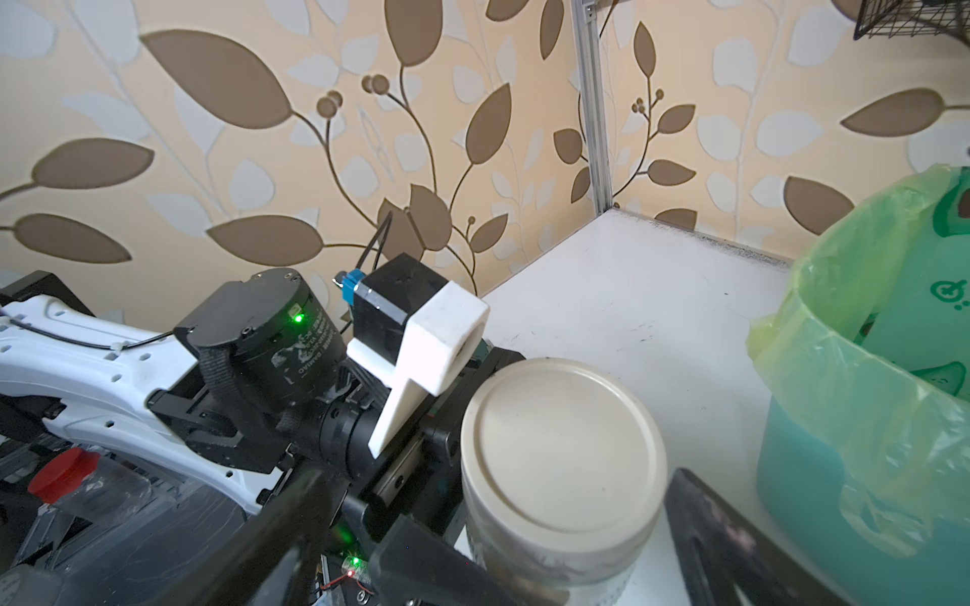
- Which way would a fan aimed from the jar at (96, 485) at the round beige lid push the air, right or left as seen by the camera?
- Right.
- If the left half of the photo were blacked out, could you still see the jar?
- No.
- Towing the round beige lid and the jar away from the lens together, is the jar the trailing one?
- No.
